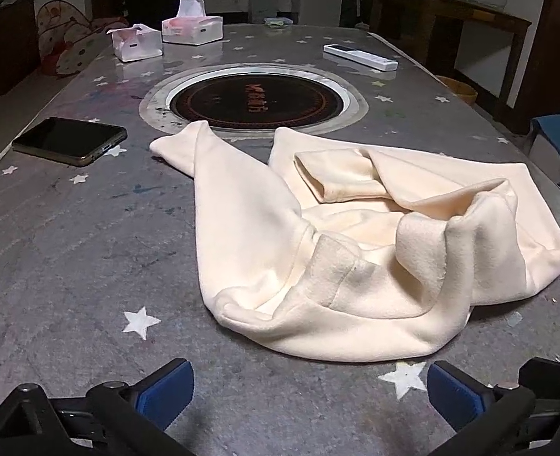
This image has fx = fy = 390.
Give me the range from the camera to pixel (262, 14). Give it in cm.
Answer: Close to 427.1 cm.
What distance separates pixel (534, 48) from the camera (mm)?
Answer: It's about 1859 mm away.
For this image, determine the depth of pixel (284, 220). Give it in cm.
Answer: The camera is 24.9 cm from pixel (284, 220).
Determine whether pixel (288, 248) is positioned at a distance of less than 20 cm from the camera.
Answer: no
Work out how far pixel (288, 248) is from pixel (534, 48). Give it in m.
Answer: About 2.511 m.
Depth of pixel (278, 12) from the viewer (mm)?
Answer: That's 4271 mm.
